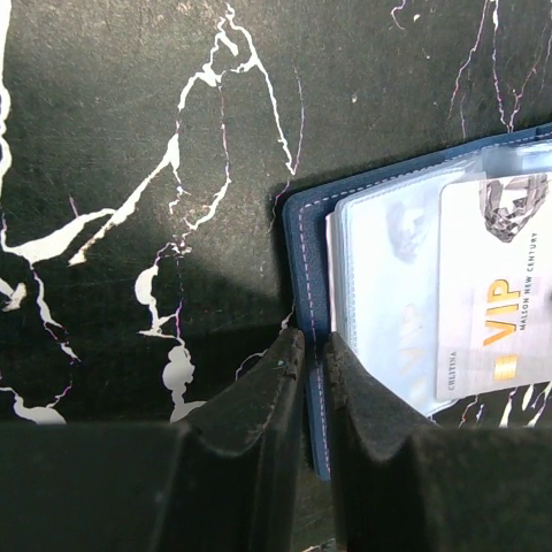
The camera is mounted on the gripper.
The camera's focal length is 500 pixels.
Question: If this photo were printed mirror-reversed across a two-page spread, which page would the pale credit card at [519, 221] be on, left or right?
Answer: left

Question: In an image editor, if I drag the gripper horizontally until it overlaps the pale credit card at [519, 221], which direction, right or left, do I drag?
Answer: right

